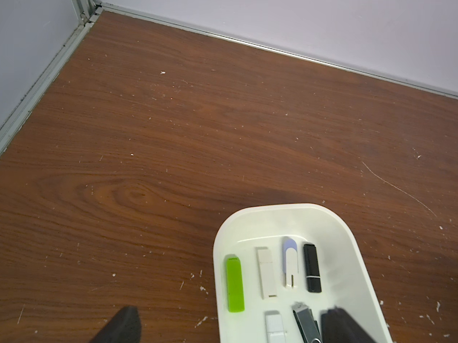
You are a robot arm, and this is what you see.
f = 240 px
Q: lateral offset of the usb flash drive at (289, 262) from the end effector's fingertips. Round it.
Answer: 3 inches to the right
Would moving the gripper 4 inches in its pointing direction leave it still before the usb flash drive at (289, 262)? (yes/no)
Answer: Yes
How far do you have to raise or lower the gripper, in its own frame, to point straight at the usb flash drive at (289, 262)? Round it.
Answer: 6 inches down
